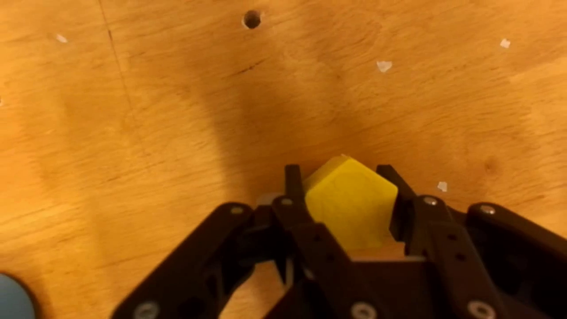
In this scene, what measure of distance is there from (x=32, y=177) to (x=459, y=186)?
0.261 metres

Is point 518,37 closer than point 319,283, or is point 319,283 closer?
point 319,283

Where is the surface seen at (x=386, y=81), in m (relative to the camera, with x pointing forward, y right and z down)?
(0.191, 0.059, -0.047)

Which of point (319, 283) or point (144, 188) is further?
point (144, 188)

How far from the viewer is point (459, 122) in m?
0.188

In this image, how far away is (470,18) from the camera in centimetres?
18.7

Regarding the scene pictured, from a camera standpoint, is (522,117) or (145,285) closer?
(145,285)

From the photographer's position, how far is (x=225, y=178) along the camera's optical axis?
198 mm

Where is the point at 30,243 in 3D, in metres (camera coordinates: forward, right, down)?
(0.206, -0.161, 0.052)

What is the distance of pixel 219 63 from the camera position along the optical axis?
0.645 ft

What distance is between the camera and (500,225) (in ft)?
0.361

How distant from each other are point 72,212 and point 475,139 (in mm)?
248

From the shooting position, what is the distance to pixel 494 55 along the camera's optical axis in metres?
0.186

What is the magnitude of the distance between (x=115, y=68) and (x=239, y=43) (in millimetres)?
78

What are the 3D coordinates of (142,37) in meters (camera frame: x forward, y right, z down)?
(0.199, -0.087, -0.076)

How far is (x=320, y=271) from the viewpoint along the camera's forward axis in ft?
0.265

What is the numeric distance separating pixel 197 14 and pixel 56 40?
0.297ft

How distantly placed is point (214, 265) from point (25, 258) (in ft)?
0.614

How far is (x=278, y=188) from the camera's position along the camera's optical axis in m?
0.196

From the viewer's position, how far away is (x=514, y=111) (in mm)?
186

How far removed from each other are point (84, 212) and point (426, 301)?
7.96 inches
